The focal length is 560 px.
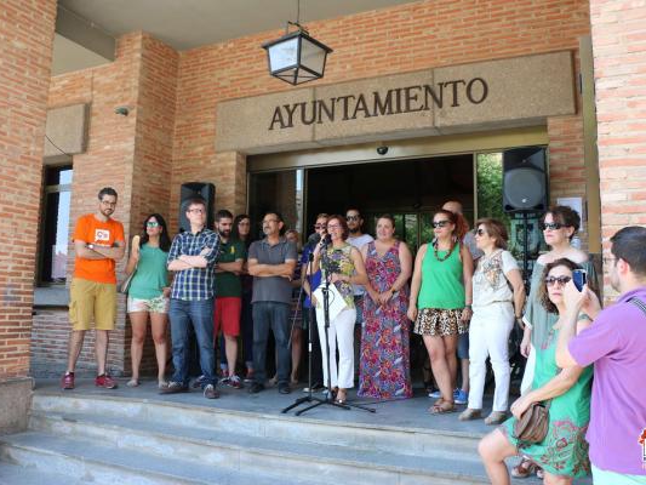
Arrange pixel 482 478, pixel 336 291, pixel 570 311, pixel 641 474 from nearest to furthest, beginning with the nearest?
pixel 641 474, pixel 570 311, pixel 482 478, pixel 336 291

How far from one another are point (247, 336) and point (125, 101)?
3634 mm

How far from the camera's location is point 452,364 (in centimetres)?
464

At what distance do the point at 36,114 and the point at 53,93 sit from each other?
3.12 meters

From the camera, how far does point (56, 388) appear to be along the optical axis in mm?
5539

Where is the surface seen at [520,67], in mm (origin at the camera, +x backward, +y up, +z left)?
(-6009, 1879, -2121)

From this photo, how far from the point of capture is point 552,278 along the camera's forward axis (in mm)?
2592

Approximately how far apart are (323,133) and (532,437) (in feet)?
16.8

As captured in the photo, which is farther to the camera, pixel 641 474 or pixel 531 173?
pixel 531 173

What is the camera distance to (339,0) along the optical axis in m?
6.69

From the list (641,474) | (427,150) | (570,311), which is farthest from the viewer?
(427,150)

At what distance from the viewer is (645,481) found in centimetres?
199

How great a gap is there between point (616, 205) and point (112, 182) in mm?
6166

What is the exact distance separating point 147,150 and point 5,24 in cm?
239

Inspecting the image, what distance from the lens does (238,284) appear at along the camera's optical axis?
5921mm

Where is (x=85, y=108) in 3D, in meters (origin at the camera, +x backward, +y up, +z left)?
(-7.86, 1.86, 3.29)

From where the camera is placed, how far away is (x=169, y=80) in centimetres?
796

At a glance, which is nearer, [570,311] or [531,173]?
[570,311]

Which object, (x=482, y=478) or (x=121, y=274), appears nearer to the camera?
(x=482, y=478)

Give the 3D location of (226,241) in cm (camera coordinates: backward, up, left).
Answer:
(-594, 1, 102)

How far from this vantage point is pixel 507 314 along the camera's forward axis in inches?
162

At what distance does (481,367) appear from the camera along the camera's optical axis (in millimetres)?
4165

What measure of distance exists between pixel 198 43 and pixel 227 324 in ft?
13.9
